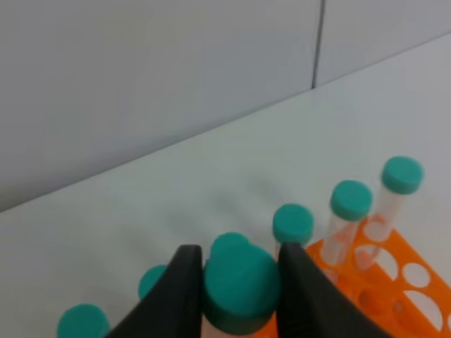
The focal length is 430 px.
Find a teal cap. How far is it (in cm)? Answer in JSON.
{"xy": [403, 175], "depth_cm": 21.2}
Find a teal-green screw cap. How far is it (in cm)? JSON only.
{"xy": [85, 320], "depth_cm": 17.4}
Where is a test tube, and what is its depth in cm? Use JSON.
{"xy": [293, 222], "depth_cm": 20.4}
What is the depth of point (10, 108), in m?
0.324
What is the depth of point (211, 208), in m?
0.366
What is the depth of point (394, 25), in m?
0.495
